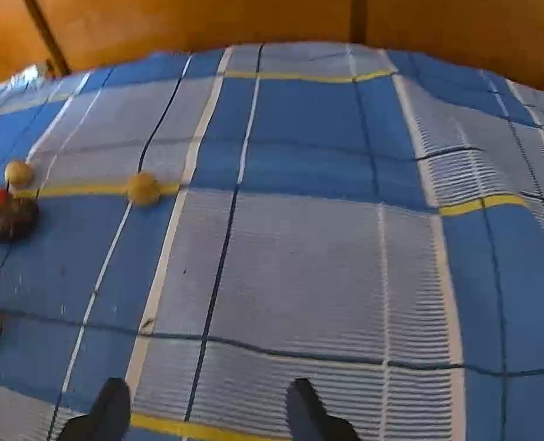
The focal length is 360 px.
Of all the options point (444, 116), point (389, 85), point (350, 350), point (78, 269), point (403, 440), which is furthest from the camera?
point (389, 85)

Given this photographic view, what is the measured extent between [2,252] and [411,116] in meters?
0.337

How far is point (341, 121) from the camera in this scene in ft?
0.916

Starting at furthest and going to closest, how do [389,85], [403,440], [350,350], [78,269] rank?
[389,85] > [78,269] > [350,350] > [403,440]

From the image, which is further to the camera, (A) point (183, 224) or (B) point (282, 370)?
(A) point (183, 224)

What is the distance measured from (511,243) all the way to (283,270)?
14.8cm

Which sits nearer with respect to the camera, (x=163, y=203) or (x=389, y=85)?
(x=163, y=203)

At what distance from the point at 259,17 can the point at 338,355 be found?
0.363 m

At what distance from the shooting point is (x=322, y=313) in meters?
0.180

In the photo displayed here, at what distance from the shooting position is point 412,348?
0.165 metres

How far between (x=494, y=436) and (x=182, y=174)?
9.90 inches

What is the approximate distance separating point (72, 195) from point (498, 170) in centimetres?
31.4

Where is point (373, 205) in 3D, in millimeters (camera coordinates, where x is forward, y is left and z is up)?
(226, -66, 12)

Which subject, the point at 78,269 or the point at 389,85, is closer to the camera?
the point at 78,269

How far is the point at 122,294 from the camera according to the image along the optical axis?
0.190 meters

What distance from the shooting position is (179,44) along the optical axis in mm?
393

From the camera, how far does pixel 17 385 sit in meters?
0.151

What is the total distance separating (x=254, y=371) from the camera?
0.160 meters

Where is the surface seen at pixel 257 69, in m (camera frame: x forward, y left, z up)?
(0.336, 0.009, 0.152)

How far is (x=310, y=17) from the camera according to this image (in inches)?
14.32

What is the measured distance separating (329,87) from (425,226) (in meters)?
0.161

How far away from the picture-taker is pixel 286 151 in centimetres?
25.6

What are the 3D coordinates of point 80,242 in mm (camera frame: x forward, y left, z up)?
(216, 127, -12)
